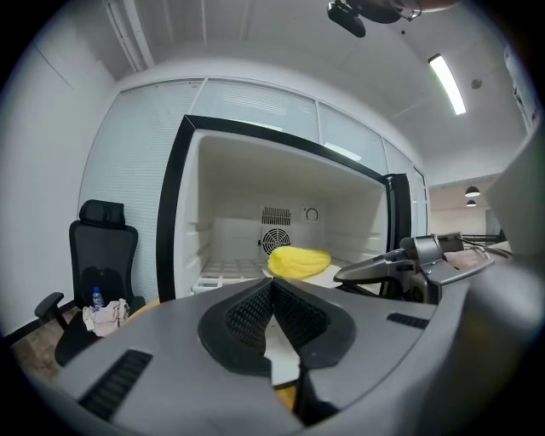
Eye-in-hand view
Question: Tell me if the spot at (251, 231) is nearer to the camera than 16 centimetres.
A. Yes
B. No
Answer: B

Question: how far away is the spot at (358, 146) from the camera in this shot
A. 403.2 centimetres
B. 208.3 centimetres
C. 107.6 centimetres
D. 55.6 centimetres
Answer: C

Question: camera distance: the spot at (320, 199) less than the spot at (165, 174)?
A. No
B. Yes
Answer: A

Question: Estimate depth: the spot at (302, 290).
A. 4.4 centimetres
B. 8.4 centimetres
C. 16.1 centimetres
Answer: B

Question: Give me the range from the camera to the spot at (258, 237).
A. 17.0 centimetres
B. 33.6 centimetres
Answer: B

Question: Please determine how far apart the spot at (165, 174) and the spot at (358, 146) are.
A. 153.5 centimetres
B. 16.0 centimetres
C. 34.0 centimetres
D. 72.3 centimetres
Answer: A

